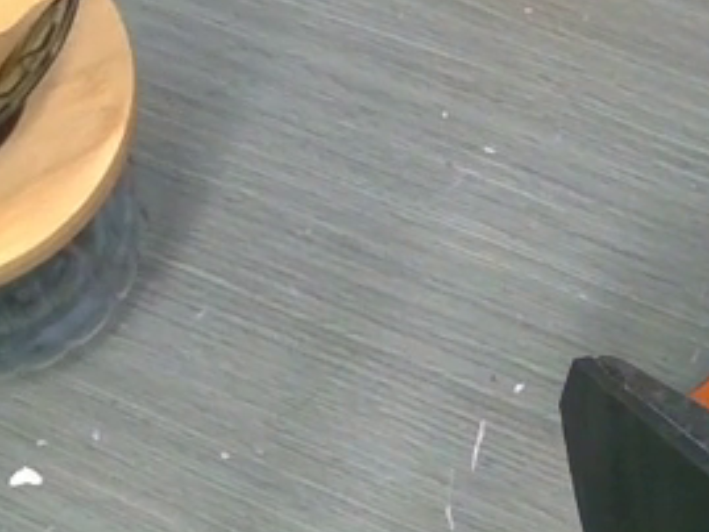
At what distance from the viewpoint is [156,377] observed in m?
0.395

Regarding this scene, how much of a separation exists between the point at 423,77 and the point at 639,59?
84 millimetres

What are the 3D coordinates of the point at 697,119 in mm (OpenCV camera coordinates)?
(128, -55, 439)

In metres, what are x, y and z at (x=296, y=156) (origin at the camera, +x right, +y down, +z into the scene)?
(-0.023, -0.041, 0.428)

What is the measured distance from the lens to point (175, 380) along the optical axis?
15.55 inches

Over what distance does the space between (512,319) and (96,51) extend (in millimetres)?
178

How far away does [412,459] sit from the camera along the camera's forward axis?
0.389 m

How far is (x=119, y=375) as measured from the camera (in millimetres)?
395

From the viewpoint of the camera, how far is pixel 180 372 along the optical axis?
0.396m

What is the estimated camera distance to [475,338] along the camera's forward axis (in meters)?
0.405

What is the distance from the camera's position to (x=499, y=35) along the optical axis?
0.450 m

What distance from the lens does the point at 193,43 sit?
1.456 feet

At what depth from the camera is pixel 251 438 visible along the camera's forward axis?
1.277 feet

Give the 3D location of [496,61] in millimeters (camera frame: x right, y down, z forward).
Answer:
(54, -79, 445)

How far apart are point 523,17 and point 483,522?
0.647 ft

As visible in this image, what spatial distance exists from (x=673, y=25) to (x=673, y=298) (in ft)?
0.374
